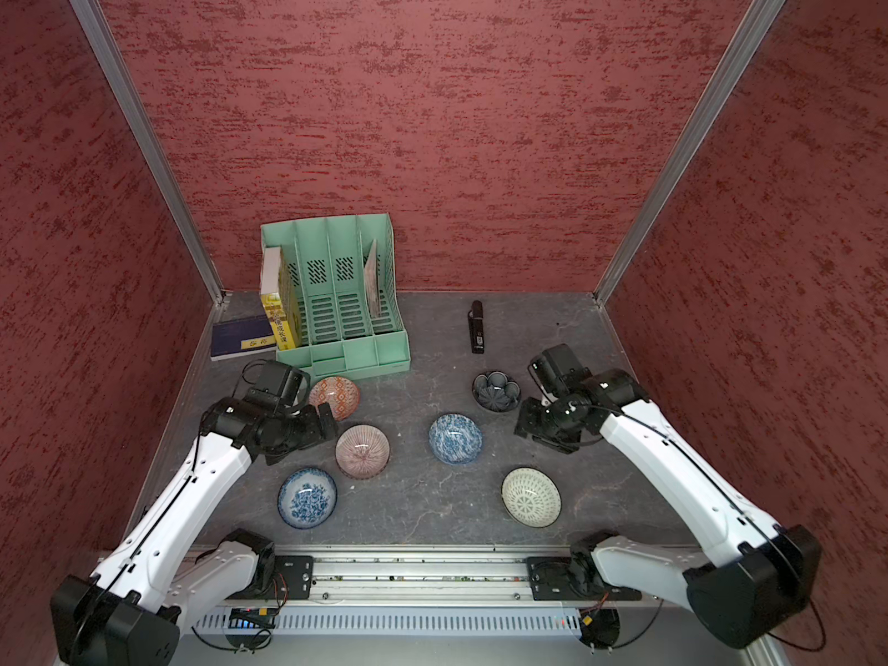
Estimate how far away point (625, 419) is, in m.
0.50
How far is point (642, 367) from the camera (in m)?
1.08
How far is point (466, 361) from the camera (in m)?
1.08
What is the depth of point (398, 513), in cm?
83.2
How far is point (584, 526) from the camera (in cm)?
82.5
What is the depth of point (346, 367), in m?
1.00
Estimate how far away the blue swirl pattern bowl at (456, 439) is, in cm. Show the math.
Edges: (456, 414), (456, 464)
Physical size ≈ 10.9 cm
Size in the image = 464 − 414 = 50 px
Focal length ≈ 400 px
Distance from the camera = focal length × physical size ÷ size in the image = 400 × 10.9 ÷ 50 = 87.2 cm
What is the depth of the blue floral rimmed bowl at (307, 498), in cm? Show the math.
Edges: (277, 498), (337, 498)
Physical size ≈ 12.2 cm
Size in the image = 337 − 277 = 60 px
Distance from the camera = focal length × physical size ÷ size in the image = 400 × 12.2 ÷ 60 = 81.3 cm
